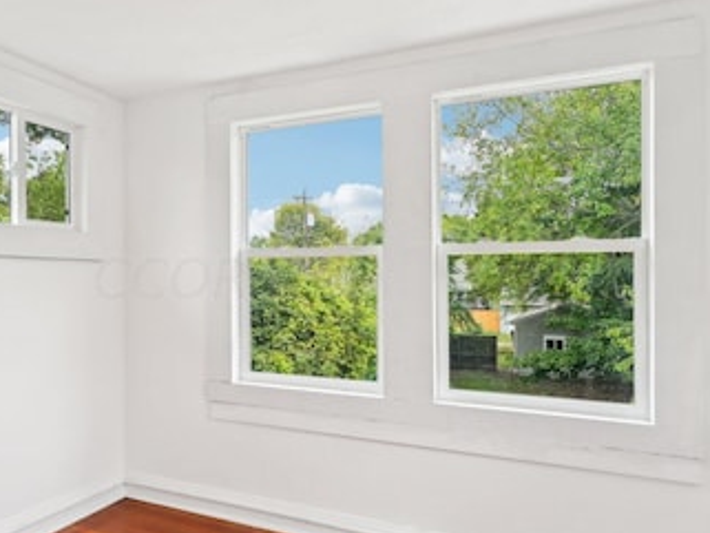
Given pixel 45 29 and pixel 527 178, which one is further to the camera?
pixel 527 178

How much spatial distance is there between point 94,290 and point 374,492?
6.12 feet

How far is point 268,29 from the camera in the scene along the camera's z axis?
2.76 metres

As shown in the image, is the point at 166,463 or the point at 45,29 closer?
the point at 45,29

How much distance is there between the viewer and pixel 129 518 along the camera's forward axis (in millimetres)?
3294

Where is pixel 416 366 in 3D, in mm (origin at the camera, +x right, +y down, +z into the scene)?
(268, 475, 3089)

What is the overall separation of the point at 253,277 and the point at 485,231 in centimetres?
125

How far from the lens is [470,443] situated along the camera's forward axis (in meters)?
2.98

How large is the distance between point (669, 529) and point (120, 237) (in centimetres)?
302

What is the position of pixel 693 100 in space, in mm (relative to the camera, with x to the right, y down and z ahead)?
(1258, -635, 2724)

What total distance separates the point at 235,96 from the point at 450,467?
7.20 ft

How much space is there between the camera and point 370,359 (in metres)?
3.30

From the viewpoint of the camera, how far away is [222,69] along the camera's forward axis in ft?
10.6

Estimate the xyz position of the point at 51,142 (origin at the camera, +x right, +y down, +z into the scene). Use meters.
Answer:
(-1.66, -0.68, 3.20)

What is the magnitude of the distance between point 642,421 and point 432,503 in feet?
3.13

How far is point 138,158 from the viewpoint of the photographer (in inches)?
143

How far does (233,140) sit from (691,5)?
2.11 m

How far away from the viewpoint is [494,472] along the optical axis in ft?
9.71

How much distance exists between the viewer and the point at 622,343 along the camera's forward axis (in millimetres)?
2932

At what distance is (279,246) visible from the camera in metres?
3.46
